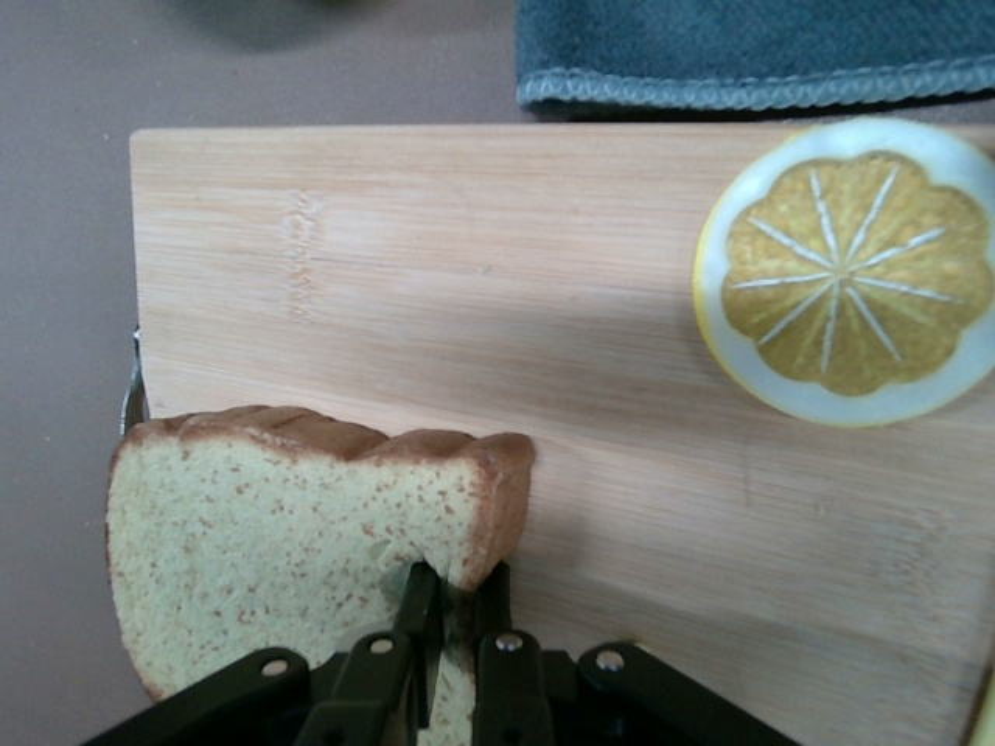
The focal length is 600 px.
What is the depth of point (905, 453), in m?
0.12
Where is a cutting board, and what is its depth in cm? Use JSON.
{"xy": [478, 280], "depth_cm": 15.0}
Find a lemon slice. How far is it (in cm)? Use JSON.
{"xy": [844, 275], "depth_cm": 11.6}
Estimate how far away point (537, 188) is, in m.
0.14
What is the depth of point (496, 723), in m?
0.09
